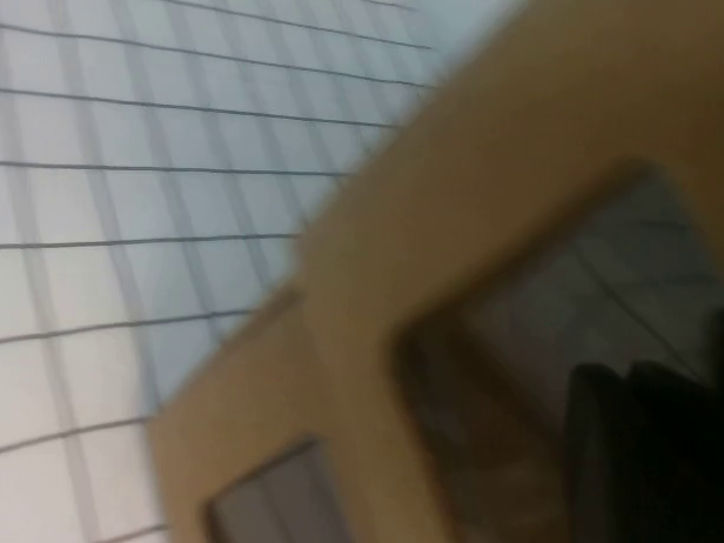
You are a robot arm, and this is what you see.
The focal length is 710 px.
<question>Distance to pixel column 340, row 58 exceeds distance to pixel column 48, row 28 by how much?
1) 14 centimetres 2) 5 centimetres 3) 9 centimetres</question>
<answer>1)</answer>
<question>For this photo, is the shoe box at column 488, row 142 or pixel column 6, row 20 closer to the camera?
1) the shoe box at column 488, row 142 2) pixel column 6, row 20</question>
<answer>1)</answer>
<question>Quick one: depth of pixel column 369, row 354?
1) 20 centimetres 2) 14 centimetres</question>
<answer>1)</answer>
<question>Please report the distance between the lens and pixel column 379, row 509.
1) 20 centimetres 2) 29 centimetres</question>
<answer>1)</answer>
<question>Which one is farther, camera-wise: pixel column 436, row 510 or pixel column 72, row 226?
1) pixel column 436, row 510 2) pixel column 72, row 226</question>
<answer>2)</answer>
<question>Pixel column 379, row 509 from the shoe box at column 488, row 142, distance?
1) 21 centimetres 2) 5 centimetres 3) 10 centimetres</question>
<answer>3)</answer>
